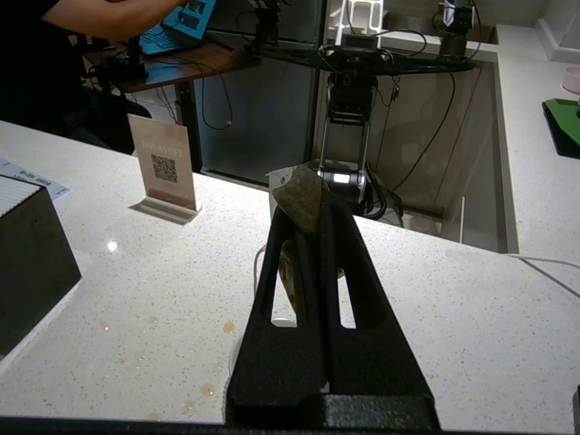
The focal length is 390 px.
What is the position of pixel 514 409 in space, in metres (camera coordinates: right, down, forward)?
(0.230, 0.197, 0.402)

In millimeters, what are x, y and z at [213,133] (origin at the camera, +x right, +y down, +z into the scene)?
(-384, -420, 1958)

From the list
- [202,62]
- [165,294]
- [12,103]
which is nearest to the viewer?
[165,294]

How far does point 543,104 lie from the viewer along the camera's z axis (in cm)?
105.3

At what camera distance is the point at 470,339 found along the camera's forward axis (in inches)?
18.37

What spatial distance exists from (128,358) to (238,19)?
56.09 inches

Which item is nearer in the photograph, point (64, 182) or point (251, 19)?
point (64, 182)

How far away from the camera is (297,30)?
5.273 ft

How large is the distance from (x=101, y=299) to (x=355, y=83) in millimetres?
1118

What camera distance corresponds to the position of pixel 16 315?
432mm

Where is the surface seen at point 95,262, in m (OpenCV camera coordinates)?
(-0.278, 0.065, 0.550)

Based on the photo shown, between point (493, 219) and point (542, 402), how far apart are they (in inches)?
20.04

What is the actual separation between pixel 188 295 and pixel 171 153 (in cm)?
21.2

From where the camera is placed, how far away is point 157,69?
1314 mm

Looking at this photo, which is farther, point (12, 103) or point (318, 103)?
point (318, 103)

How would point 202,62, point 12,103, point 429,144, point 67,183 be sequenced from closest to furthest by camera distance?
point 67,183, point 12,103, point 202,62, point 429,144

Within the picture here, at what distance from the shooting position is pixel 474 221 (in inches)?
42.23

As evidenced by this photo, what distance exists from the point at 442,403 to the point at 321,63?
129.0 cm

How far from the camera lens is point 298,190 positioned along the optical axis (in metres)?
0.125

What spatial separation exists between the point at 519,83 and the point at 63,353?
134.2 centimetres

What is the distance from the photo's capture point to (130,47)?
1.237 m

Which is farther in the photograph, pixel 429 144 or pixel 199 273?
pixel 429 144

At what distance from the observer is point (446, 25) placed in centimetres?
140.1
